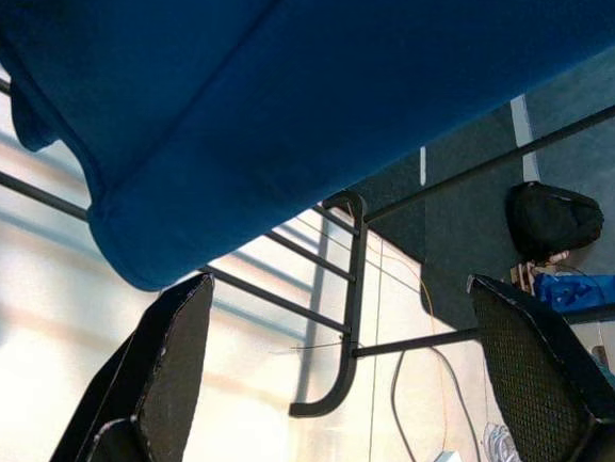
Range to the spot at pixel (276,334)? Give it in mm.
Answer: Around 777 millimeters.
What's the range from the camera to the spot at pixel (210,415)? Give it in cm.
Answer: About 64.2 centimeters from the camera.
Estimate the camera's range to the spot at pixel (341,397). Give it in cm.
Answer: Around 75.9 centimeters.
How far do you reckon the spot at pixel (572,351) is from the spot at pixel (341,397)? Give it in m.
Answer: roughly 0.732 meters
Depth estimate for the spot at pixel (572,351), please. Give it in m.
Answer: It's roughly 0.079 meters from the lens.
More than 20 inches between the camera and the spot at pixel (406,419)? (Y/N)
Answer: Y
